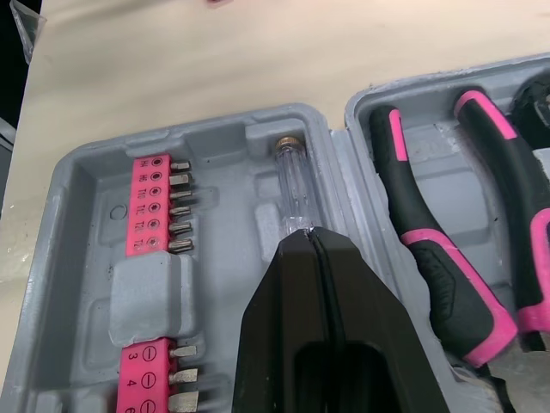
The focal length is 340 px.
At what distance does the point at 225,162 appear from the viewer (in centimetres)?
15.3

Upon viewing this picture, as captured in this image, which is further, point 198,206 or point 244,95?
point 244,95

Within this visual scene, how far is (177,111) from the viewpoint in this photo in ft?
0.601

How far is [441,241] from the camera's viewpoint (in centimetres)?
11.3

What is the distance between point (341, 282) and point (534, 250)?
78 millimetres

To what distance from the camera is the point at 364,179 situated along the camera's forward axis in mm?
129

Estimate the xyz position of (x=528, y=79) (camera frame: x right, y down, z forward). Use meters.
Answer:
(0.107, -0.055, 0.143)

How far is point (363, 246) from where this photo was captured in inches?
4.53

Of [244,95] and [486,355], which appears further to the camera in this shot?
[244,95]

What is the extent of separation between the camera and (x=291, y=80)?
0.601 ft

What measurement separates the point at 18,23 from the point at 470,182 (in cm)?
29.8

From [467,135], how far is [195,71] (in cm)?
14.9

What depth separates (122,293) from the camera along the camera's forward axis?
4.62 inches

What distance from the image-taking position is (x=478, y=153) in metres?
0.136

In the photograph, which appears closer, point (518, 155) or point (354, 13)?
point (518, 155)

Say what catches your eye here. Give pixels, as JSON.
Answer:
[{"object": "clear-handled driver", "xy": [292, 185]}]

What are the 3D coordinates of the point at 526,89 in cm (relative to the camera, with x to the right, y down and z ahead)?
(10.4, -5.0, 14.0)

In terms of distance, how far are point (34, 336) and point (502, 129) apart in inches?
7.17
